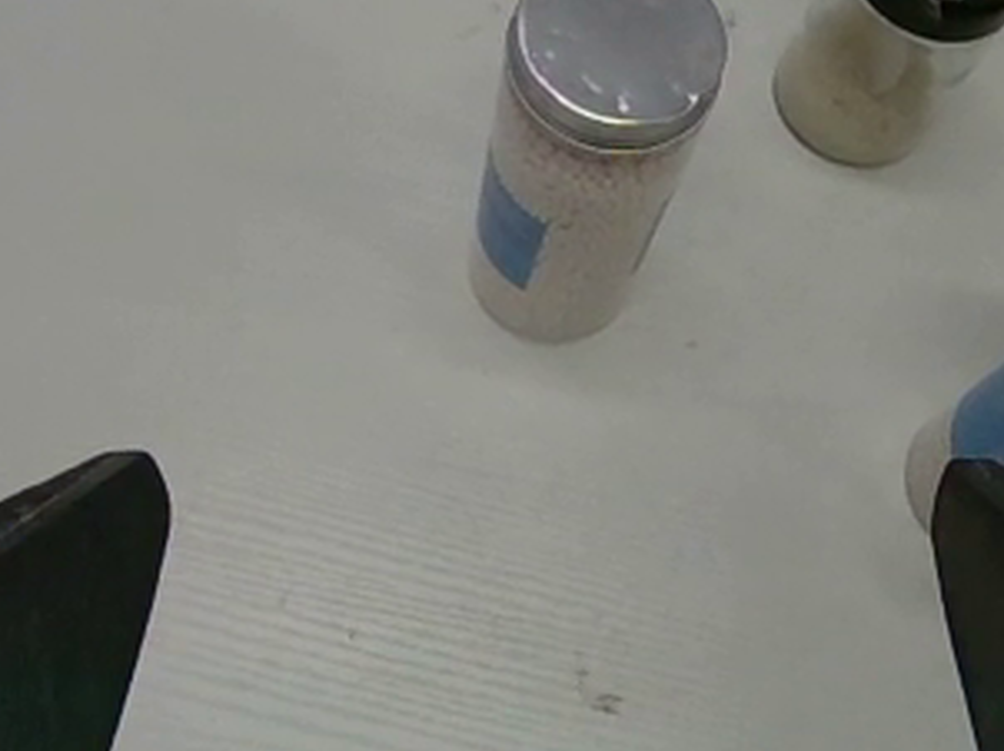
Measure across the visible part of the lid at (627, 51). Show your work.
True size ≈ 5.5 cm
Opposite edges: (513, 14), (718, 82)
Size in pixels = √((718 − 513)² + (82 − 14)²) = 216 px
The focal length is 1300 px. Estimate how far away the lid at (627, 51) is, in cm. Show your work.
Depth = focal length × true size ÷ size in pixels = 1300 × 5.5 ÷ 216 = 33.1 cm
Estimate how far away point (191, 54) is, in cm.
47.9
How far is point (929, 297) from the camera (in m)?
0.490
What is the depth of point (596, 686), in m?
0.415
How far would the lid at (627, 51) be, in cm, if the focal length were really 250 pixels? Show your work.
Depth = focal length × true size ÷ size in pixels = 250 × 5.5 ÷ 216 = 6.4 cm
